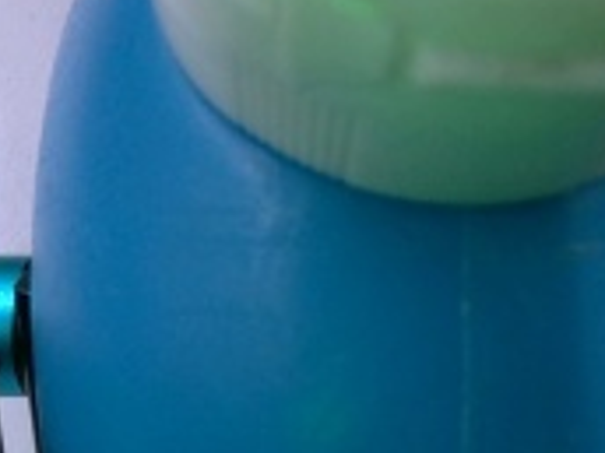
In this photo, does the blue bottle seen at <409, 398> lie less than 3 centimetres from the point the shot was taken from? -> no
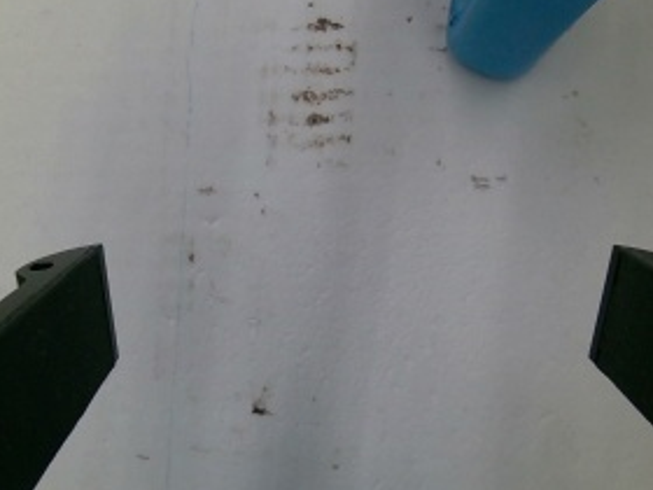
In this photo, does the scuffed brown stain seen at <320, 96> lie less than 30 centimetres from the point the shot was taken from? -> yes
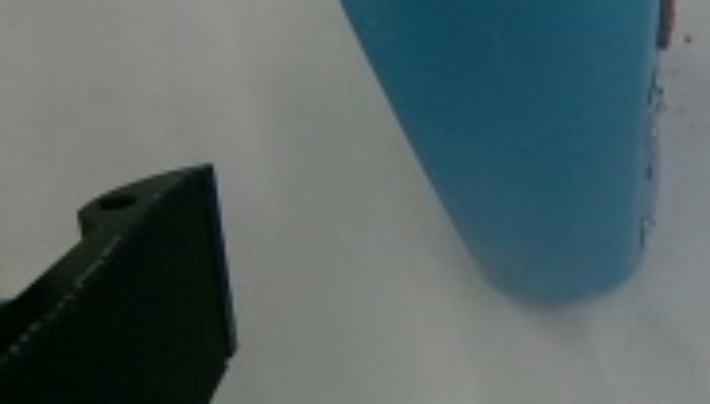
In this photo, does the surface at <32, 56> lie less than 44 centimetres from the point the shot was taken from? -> yes
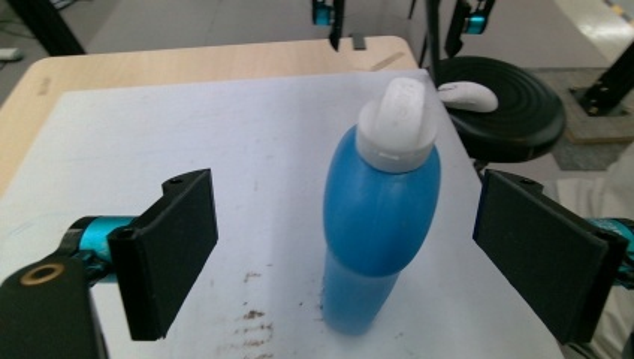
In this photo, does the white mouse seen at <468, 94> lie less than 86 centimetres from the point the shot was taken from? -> yes
